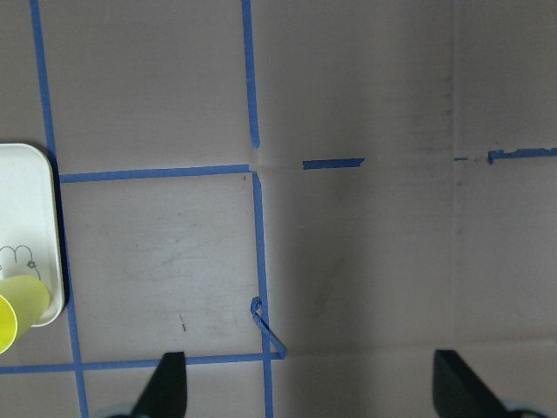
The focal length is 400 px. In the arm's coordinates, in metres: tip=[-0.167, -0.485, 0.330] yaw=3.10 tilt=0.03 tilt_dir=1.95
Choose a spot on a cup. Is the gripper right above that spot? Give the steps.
Cup: at (23, 295)
Where the gripper would land: (288, 222)
Error right in the image: about -0.294 m
Error up in the image: about -0.069 m
Image right, in the arm's axes = (cos(yaw), sin(yaw)) = (cos(3.10), sin(3.10)) = (-0.999, 0.042)
Image up, in the arm's axes = (-sin(yaw), cos(yaw)) = (-0.042, -0.999)
Move = error right * image right + error up * image up = -0.294 * (-0.999, 0.042) + (-0.069) * (-0.042, -0.999) = (0.297, 0.057) m
Target = tip + move = (-0.167, -0.485) + (0.297, 0.057) = (0.130, -0.428) m
Length of the move = sqrt(0.297^2 + 0.057^2) = 0.302 m
Lined up (within 0.02 m)? 0.302 >= 0.02, so no
